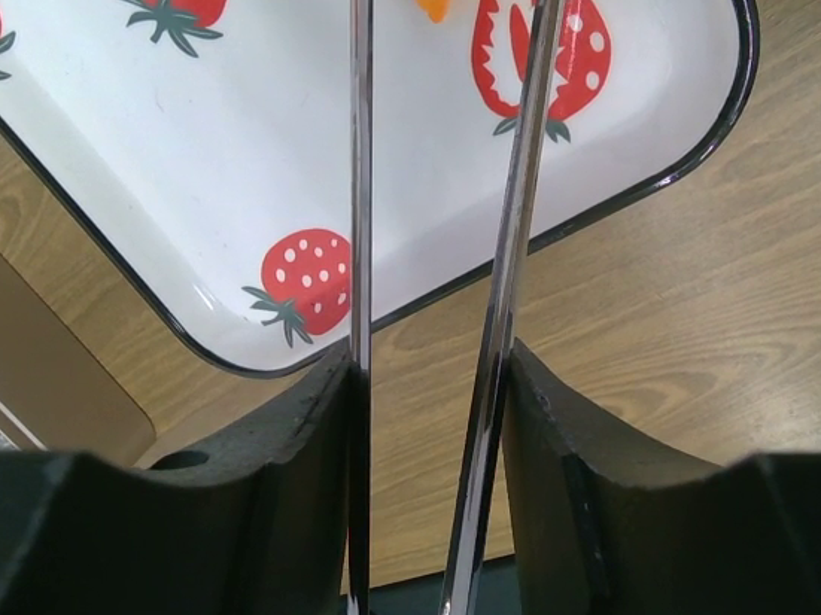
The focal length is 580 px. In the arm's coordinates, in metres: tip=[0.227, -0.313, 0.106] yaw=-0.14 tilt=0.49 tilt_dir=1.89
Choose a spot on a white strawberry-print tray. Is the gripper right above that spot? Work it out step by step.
White strawberry-print tray: pixel (158, 61)
Going straight down, the gripper lands at: (482, 234)
Offset right in the image ~ -0.132 m
Offset up in the image ~ 0.060 m
Image right, in the arm's axes = (cos(yaw), sin(yaw)) = (cos(-0.14), sin(-0.14)) = (0.990, -0.140)
Image up, in the arm's axes = (-sin(yaw), cos(yaw)) = (0.140, 0.990)
Move = offset right * image right + offset up * image up = -0.132 * (0.990, -0.140) + 0.060 * (0.140, 0.990) = (-0.122, 0.078) m
New position = tip + move = (0.227, -0.313) + (-0.122, 0.078) = (0.105, -0.235) m
Distance to move = sqrt((-0.122)**2 + 0.078**2) = 0.145 m
Lined up (within 0.02 m)? 0.145 >= 0.02, so no
